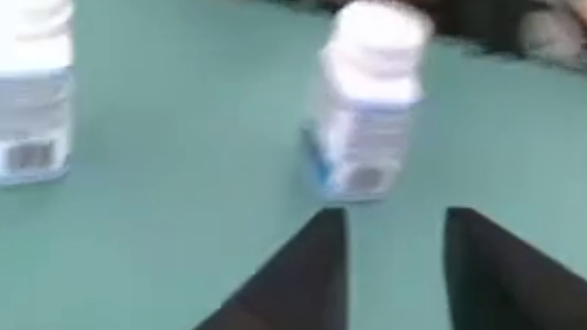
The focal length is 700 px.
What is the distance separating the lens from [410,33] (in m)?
0.30

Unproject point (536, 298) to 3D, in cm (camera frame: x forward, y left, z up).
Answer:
(7.3, -2.6, -1.4)

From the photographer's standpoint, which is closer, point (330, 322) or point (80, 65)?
point (330, 322)

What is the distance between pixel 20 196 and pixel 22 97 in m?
0.04

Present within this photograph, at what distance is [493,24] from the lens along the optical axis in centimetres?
18.1

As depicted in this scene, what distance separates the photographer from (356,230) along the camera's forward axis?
31.6 cm

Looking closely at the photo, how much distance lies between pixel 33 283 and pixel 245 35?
0.700ft

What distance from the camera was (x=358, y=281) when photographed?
293mm

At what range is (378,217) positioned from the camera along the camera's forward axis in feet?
1.07

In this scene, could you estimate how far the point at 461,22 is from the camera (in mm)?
183

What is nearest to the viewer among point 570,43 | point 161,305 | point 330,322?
point 330,322

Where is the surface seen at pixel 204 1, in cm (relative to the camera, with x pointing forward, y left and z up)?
(44.5, 5.7, 10.6)

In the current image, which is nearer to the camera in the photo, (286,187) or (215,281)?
(215,281)

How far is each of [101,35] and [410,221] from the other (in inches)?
8.01

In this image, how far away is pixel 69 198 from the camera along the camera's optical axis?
29.8 centimetres

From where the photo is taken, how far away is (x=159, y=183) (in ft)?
1.03

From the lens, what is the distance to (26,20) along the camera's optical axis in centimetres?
25.9

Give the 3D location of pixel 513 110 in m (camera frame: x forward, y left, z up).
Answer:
(0.420, -0.135, 0.034)

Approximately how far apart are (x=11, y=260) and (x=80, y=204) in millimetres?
38

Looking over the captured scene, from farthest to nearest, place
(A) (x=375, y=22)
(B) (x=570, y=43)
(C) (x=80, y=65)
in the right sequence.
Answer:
(B) (x=570, y=43) > (C) (x=80, y=65) > (A) (x=375, y=22)

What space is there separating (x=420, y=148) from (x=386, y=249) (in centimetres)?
8.1

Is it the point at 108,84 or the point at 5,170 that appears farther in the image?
the point at 108,84

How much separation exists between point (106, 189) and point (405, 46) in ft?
0.47
